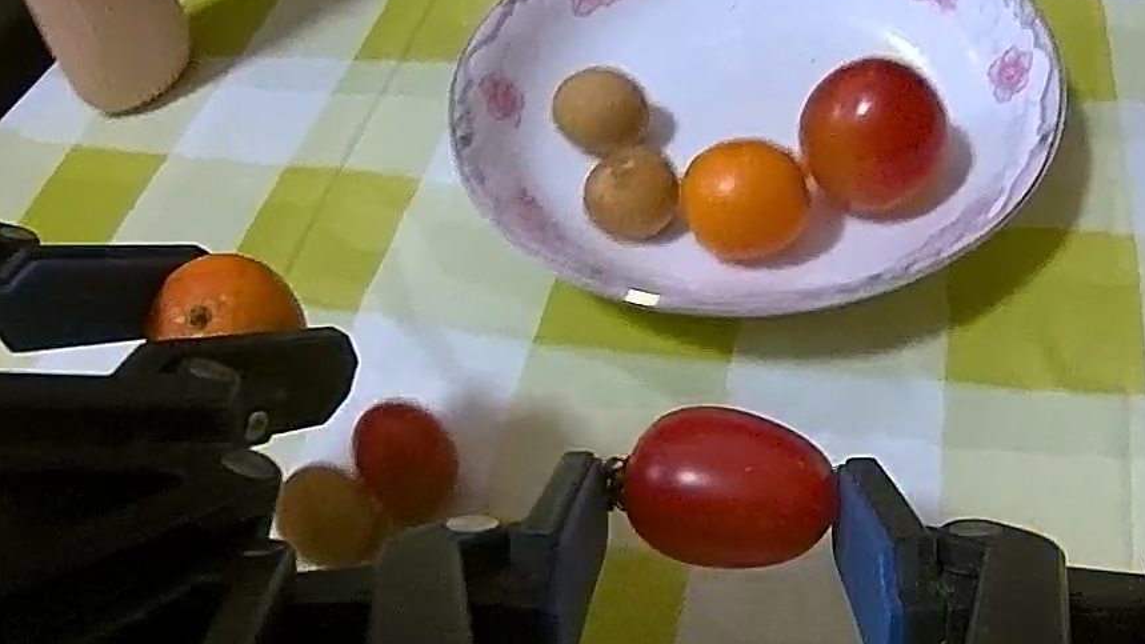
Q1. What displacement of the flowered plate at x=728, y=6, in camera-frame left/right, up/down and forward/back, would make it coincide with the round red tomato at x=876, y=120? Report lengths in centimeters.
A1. 3.7 centimetres to the right, then 5.2 centimetres down, then 8.7 centimetres back.

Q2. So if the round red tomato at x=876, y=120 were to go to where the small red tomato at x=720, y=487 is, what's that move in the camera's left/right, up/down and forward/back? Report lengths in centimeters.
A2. 4.2 centimetres to the left, then 6.7 centimetres down, then 12.2 centimetres back.

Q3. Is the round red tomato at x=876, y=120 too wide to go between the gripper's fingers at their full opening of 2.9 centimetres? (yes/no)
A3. Yes.

